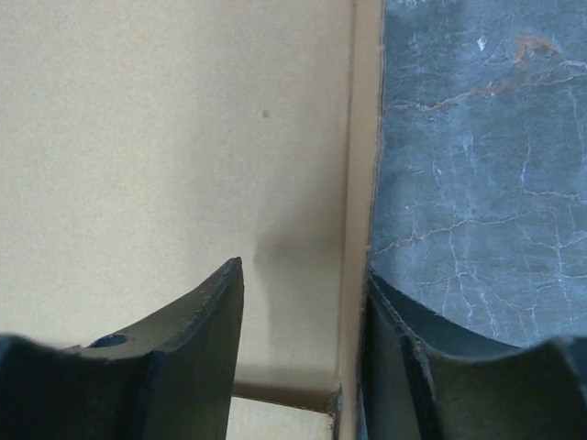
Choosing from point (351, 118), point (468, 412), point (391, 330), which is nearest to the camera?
point (468, 412)

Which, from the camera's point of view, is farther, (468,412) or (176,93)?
(176,93)

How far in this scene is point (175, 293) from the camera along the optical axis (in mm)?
190

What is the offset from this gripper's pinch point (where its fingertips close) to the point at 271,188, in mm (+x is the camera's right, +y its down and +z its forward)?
(-11, -32, 31)

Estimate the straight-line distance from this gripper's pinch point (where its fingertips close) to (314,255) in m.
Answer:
0.034

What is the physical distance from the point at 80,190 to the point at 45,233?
0.093ft

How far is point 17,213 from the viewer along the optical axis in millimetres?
193

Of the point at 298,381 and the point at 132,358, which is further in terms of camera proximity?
the point at 298,381

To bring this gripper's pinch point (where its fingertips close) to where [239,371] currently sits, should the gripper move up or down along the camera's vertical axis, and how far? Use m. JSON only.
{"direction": "down", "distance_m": 0.056}

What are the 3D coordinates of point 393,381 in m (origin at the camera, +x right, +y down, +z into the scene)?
(0.021, 0.033, 0.081)

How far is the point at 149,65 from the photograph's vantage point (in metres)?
0.179

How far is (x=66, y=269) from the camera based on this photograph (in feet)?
0.637

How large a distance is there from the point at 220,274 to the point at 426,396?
0.252ft

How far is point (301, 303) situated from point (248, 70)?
10.8 centimetres

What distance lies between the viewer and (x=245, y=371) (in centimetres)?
19.0

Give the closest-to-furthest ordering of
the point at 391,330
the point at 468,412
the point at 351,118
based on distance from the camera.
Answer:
the point at 468,412 < the point at 391,330 < the point at 351,118

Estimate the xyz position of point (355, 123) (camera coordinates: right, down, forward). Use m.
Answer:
(0.028, -0.043, 0.175)

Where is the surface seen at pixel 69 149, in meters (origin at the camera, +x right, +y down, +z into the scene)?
(-0.105, -0.033, 0.187)

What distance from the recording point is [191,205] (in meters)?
0.185

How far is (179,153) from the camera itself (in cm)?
18.2

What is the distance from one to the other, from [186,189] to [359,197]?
0.261 ft

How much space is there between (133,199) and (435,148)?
0.141 meters

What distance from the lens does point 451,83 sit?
0.173 metres

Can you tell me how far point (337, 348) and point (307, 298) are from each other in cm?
2.8

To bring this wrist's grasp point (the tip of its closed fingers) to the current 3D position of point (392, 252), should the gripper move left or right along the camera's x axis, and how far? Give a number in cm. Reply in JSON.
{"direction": "right", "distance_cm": 4.5}

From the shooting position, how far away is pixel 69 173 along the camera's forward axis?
0.618 ft

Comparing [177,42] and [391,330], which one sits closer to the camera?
[391,330]
